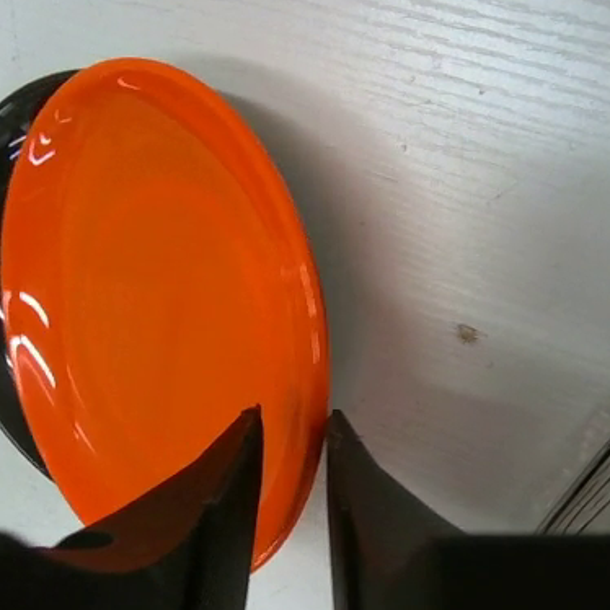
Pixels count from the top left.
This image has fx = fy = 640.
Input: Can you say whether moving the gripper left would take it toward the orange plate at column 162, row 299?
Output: Yes.
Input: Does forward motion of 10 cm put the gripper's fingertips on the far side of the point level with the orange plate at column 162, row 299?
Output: Yes.
